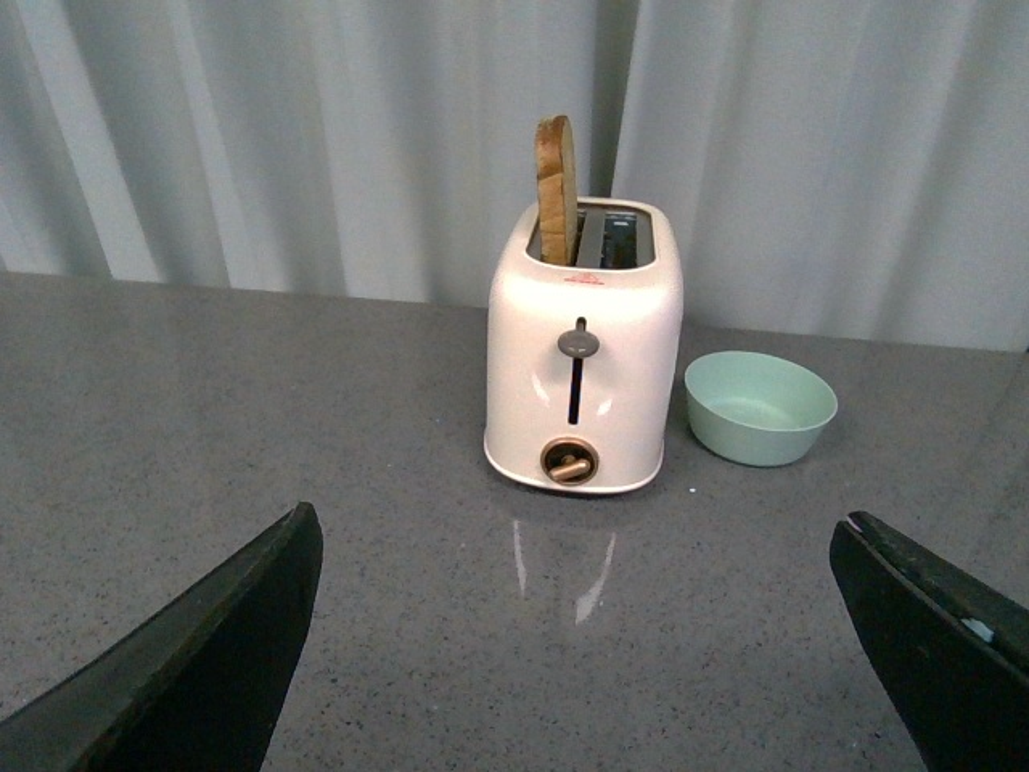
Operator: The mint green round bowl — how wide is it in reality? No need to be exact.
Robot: 12 centimeters.
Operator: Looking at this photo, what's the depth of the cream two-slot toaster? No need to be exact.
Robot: 39 centimeters.
